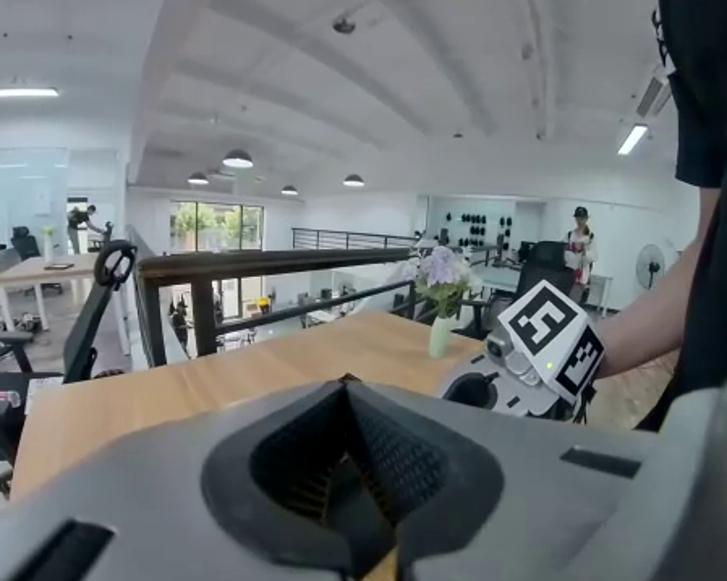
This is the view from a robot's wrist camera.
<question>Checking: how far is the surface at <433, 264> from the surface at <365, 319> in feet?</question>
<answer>1.4ft</answer>
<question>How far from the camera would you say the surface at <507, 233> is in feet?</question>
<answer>16.8ft</answer>
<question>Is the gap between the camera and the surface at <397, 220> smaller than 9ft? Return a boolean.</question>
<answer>false</answer>
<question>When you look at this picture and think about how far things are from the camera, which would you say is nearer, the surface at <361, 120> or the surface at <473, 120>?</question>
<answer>the surface at <473, 120></answer>
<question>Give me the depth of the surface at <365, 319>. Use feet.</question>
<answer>3.3ft</answer>
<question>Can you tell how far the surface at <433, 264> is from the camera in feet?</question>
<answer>2.2ft</answer>
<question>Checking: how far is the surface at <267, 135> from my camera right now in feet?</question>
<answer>14.0ft</answer>
